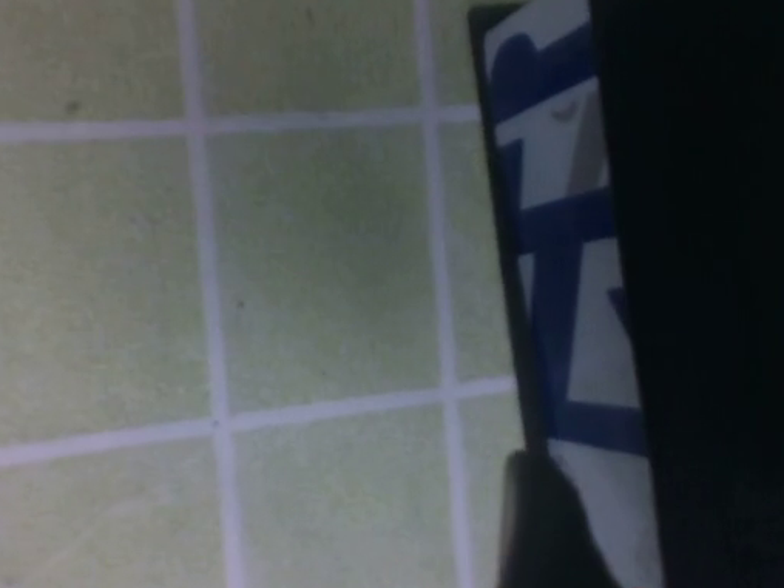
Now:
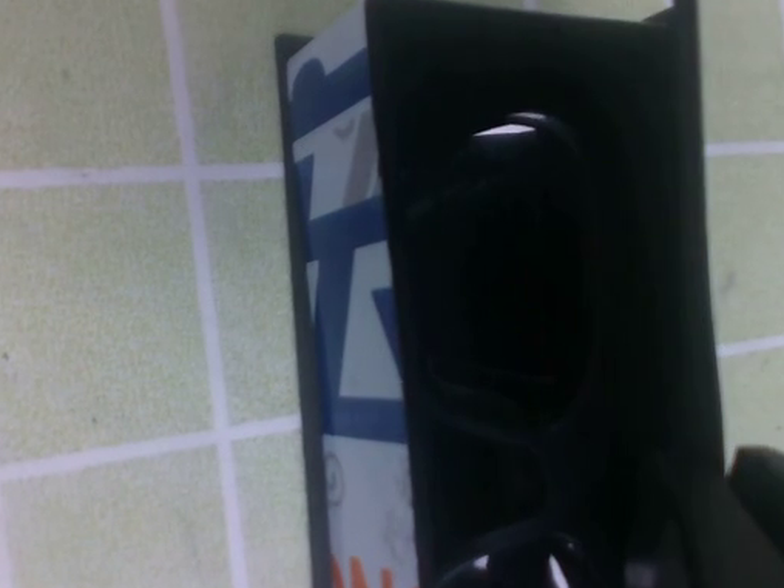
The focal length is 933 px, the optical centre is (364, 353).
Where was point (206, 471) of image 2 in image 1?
[431, 432]
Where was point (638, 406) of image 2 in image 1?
out of view
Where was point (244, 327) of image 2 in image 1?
[476, 283]
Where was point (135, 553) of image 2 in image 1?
[359, 511]
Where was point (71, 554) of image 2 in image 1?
[298, 508]
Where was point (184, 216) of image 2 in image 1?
[419, 163]
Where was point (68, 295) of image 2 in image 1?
[303, 244]
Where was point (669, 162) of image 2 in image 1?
out of view
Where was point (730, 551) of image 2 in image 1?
on the gripper
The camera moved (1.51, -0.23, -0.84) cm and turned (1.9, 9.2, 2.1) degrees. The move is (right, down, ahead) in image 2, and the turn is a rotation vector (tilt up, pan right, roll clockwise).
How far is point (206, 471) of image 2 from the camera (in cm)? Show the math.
Match in image 1: (431, 432)
Lens distortion: small
Corrected for the turn = (431, 432) rotated by (-1.9, -9.2, -2.1) degrees = (284, 464)
Shift in x = 284 - 206 = 78 px
Pixels from centre = 284 - 364 = -80 px
Depth = (focal length * move right - pixels from centre * move ahead) / shift = (933 * 1.51 - (-80) * (-0.84)) / 78 = (1408.83 - 67.2) / 78 = 1341.63 / 78 = 17.2 cm
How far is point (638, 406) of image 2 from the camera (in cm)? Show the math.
Match in image 1: out of view, so can't triangulate
Depth ~ 16.7 cm
